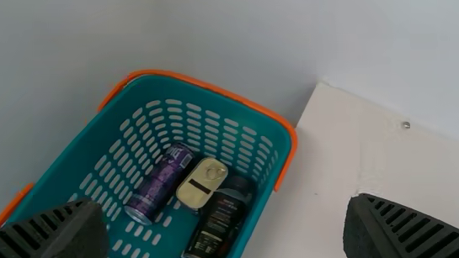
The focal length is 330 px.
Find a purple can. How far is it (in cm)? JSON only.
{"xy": [159, 186], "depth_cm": 56.5}
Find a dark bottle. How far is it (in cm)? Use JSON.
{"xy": [226, 208], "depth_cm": 54.2}
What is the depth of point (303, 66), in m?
0.59
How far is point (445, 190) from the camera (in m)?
0.52
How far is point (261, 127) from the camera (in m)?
0.52
